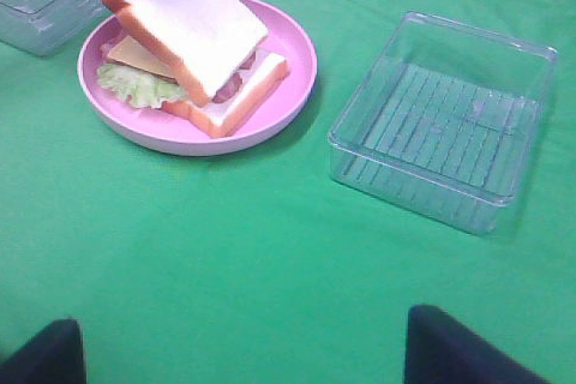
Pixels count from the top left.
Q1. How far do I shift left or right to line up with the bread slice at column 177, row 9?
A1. 3.8 centimetres left

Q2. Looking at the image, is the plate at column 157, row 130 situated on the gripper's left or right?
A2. left

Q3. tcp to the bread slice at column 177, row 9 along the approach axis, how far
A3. 38.9 centimetres

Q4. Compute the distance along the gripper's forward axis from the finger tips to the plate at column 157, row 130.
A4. 37.9 centimetres

